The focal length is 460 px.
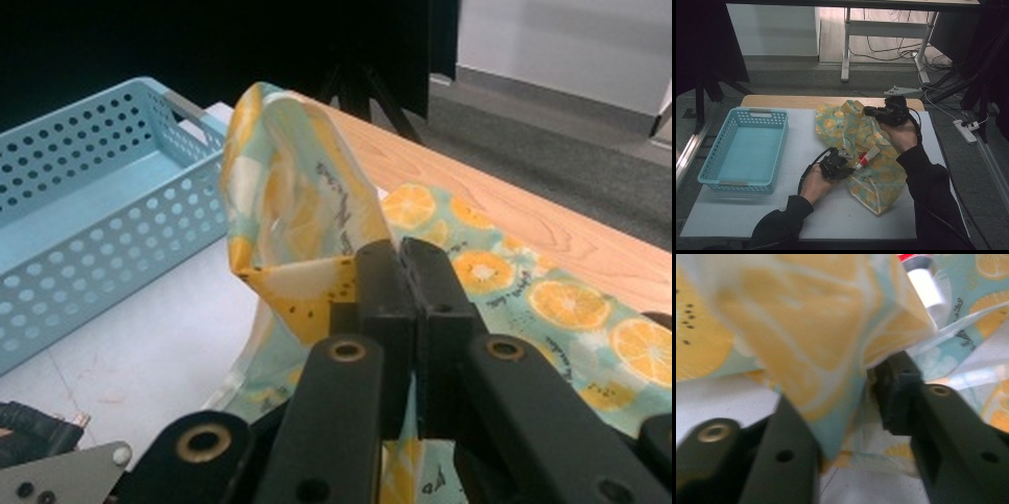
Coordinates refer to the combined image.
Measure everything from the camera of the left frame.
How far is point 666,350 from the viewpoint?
27.0 centimetres

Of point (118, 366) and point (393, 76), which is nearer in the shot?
point (118, 366)

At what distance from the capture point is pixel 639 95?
1.392m

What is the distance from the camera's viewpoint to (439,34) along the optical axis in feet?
5.866

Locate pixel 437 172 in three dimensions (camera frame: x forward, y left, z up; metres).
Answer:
(0.467, -0.105, 0.081)

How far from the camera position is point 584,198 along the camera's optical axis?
1290 mm

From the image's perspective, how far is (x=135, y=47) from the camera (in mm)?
1012

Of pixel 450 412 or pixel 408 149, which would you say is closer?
pixel 450 412

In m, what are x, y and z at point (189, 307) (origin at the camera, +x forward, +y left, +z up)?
(0.367, 0.115, -0.044)

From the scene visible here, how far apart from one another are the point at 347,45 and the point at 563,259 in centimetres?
124.9

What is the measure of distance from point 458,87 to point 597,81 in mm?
517

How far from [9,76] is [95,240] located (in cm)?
75.4

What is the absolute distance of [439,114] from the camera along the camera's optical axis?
1.698 meters

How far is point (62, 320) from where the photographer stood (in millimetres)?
352

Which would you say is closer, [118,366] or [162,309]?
[118,366]

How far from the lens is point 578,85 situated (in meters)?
1.518

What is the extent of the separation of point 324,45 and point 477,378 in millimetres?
1525
